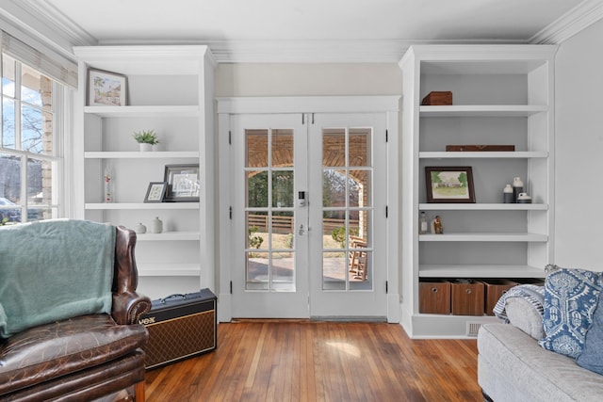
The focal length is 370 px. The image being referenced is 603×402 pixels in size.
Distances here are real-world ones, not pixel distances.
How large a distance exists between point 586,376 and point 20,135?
12.3 ft

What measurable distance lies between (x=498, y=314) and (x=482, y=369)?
1.08 feet

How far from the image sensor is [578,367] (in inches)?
62.0

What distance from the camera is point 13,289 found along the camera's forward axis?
2.00 m

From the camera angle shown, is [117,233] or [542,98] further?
[542,98]

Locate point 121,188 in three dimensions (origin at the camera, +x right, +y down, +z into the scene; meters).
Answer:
(-1.70, -0.12, 3.47)

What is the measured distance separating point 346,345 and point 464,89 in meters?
2.54

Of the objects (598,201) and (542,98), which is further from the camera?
(542,98)

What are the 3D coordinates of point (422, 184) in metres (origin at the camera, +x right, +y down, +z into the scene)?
(1.12, -0.16, 3.42)

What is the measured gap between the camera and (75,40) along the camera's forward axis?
3.15 meters

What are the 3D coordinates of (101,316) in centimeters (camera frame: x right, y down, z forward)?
(-116, 67, 213)

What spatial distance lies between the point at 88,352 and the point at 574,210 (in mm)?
3394

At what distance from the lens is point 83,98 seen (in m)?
3.16

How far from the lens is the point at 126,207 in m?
3.18

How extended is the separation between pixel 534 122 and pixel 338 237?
2045mm

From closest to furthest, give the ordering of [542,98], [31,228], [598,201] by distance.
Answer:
[31,228] < [598,201] < [542,98]

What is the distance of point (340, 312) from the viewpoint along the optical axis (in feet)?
11.5

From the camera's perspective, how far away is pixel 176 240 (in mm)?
3408

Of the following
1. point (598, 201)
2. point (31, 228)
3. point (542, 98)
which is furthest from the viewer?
point (542, 98)

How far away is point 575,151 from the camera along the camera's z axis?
2.87m

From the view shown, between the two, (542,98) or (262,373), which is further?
(542,98)

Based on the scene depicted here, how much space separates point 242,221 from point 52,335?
1.86 m

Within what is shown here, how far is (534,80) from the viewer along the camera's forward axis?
3.32 metres
